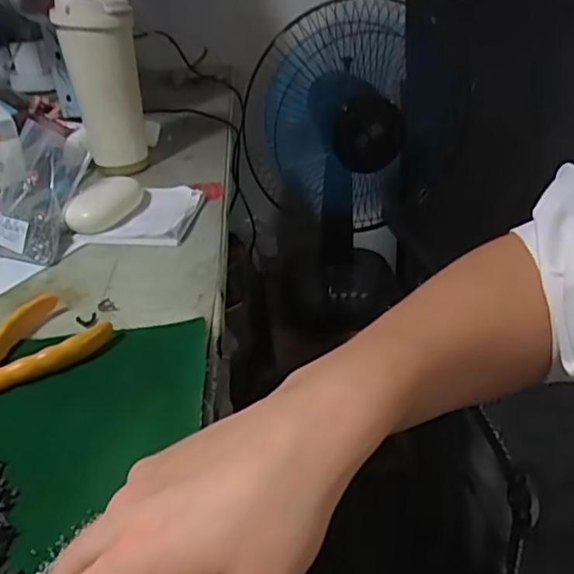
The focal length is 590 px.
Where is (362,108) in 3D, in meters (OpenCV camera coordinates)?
(0.107, -0.252, 0.838)

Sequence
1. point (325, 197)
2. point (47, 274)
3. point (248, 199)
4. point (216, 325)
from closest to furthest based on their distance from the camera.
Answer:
point (216, 325)
point (47, 274)
point (325, 197)
point (248, 199)

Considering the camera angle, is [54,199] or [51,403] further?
[54,199]

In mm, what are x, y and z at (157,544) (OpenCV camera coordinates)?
(-46, 91, 209)

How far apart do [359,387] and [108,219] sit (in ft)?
1.385

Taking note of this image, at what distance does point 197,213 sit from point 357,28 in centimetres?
36.1

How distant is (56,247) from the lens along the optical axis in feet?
1.800

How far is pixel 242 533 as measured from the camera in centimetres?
20.8

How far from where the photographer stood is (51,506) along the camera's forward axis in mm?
320

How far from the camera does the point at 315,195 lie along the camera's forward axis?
3.257ft

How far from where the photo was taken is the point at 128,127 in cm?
71.1

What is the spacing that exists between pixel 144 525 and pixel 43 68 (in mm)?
913

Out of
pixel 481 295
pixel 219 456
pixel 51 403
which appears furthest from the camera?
pixel 51 403

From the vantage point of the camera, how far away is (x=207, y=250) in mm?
548

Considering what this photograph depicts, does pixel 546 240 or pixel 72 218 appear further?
pixel 72 218

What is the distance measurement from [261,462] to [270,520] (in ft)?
0.065

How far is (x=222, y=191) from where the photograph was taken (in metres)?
0.675

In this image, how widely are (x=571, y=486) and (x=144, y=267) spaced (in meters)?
0.662

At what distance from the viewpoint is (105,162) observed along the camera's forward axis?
0.726m

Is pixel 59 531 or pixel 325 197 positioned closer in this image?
pixel 59 531

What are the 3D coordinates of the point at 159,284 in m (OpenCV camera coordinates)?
(-0.111, -0.002, 0.514)

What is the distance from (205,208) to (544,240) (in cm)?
38.3

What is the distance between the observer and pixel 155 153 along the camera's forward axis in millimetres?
792
